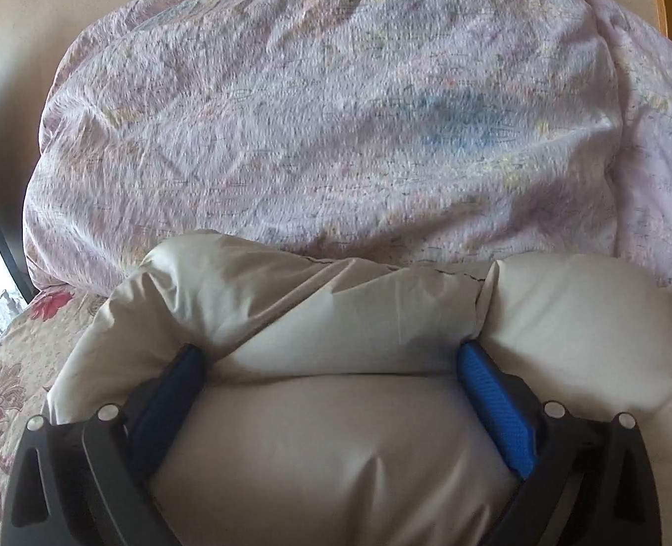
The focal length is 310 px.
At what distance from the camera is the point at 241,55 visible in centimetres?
16.0

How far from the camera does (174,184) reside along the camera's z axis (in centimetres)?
18.6

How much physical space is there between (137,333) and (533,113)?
22.7 centimetres

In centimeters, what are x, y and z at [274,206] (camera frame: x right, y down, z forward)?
(-3.6, -3.9, 17.5)

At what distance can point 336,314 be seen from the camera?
3.98 inches

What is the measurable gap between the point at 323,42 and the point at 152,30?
0.151 m

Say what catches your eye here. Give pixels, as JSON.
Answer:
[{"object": "puffy beige padded garment", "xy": [333, 460]}]

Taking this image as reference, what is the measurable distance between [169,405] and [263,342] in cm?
4.0

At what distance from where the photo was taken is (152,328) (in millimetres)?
102

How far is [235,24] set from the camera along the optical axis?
147 mm

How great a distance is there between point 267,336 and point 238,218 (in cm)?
10.0

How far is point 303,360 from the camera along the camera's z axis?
10.2 centimetres

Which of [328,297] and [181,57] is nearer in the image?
[328,297]

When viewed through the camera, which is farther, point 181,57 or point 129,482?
point 181,57

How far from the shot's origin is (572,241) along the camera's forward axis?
0.470 feet

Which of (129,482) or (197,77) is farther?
(197,77)

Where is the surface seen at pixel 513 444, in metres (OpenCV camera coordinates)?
(0.050, 0.048, 0.064)

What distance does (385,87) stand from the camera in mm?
147
